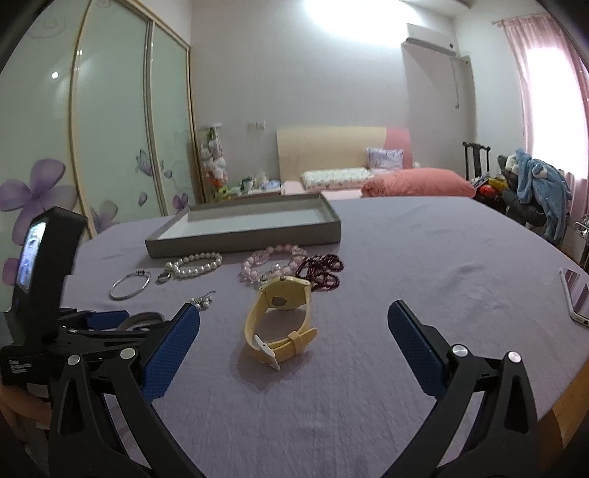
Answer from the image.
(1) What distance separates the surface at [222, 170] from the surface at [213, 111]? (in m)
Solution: approximately 0.69 m
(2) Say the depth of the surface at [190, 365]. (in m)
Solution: approximately 0.15 m
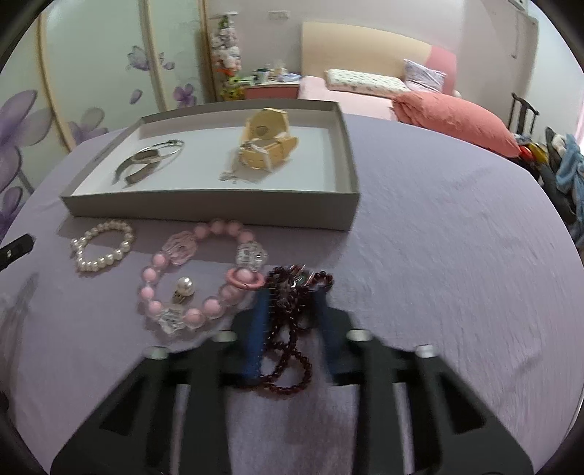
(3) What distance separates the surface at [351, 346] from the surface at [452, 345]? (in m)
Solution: approximately 0.09 m
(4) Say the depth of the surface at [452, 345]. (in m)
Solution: approximately 0.10 m
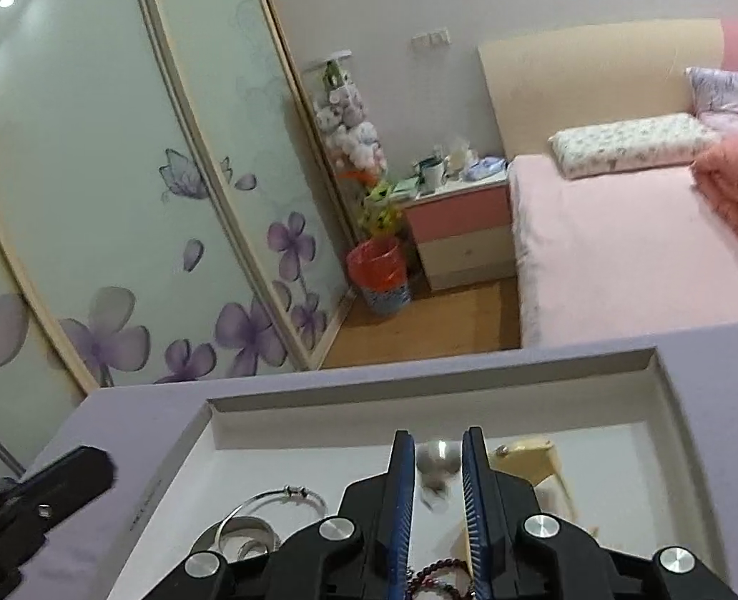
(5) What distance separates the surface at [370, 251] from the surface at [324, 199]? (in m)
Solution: approximately 0.37 m
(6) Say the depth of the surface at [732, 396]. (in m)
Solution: approximately 0.19 m
